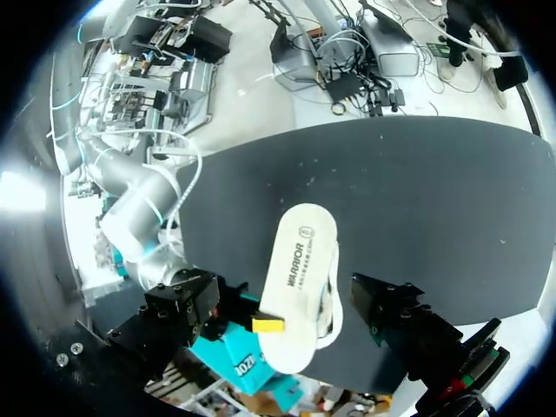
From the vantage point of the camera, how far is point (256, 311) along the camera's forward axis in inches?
8.31

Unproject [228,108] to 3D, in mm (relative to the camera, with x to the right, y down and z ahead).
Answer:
(-488, -949, 1414)

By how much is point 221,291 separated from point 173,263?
0.102 m

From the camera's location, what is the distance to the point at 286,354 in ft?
0.655

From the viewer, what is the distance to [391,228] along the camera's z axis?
10.29 inches

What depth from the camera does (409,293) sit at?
63 millimetres

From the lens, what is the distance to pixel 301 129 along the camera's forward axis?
324mm

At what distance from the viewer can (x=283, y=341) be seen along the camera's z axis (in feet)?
0.662

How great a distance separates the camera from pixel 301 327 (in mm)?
191

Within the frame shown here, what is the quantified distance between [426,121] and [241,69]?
171.4cm

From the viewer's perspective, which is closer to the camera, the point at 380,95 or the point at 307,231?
the point at 307,231

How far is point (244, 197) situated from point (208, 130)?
154.8 cm

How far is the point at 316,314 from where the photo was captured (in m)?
0.183

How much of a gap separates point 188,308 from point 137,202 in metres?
0.272

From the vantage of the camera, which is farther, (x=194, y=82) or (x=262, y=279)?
(x=194, y=82)

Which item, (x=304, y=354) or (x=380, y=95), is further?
(x=380, y=95)

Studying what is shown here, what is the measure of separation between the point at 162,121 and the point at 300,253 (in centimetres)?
327.3

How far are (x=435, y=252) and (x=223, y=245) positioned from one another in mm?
499

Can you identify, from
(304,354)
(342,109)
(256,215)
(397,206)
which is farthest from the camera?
(342,109)

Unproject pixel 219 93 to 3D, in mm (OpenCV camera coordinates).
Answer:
(-632, -1193, 1465)

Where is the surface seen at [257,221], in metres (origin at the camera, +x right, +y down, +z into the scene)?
(-0.057, 0.017, 0.410)

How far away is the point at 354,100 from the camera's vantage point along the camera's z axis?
2.610ft

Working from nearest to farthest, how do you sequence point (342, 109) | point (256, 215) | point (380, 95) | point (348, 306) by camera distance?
1. point (348, 306)
2. point (256, 215)
3. point (380, 95)
4. point (342, 109)
